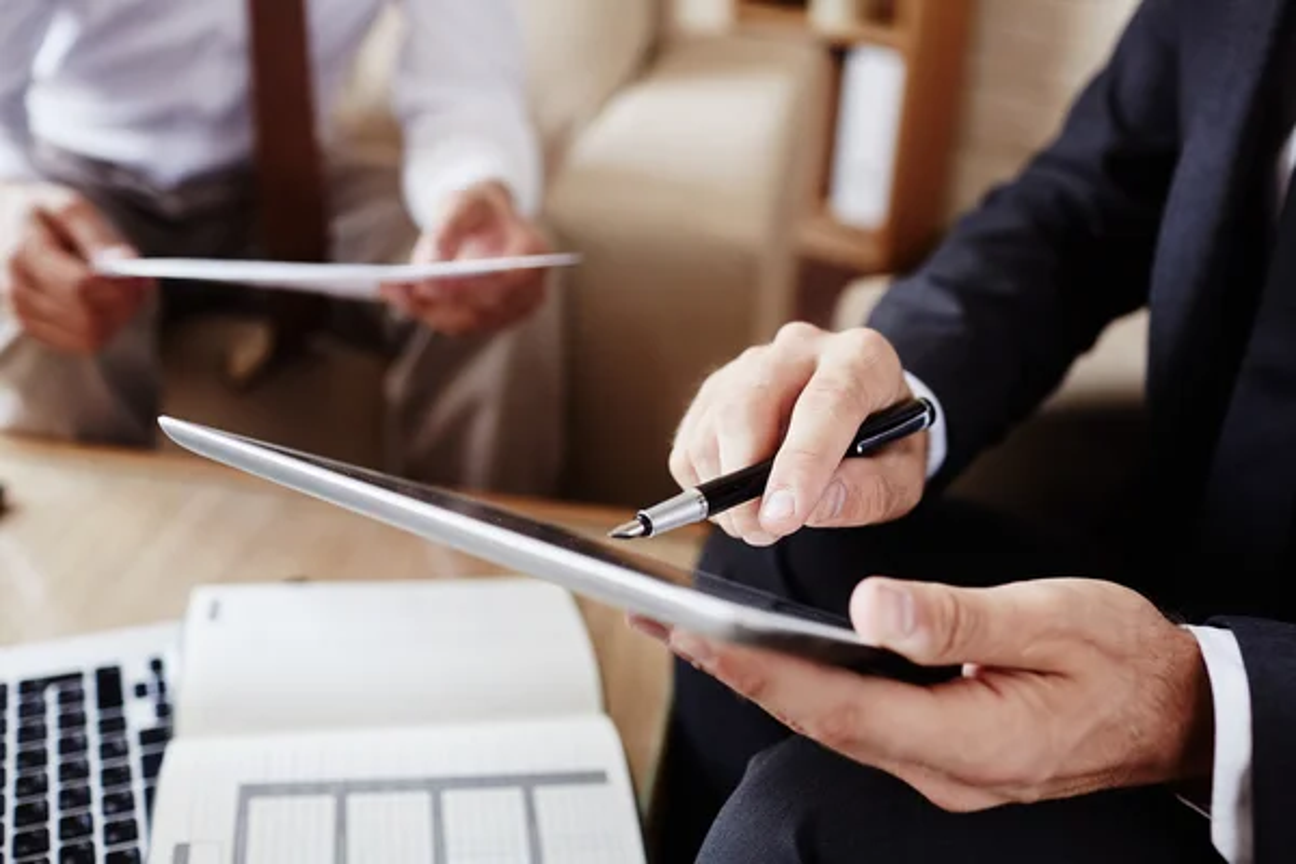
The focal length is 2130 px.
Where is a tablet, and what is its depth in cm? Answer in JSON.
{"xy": [562, 554], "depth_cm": 68.2}
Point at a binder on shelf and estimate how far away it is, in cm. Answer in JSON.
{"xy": [867, 137], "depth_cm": 216.1}
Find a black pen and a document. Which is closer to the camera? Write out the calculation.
Black pen: at (757, 474), depth ≈ 80.6 cm
Document: at (320, 271), depth ≈ 101.6 cm
Comparison: 80.6 < 101.6
Closer: black pen
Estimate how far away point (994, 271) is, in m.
1.014
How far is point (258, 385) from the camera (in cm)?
136.0
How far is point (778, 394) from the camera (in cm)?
83.5
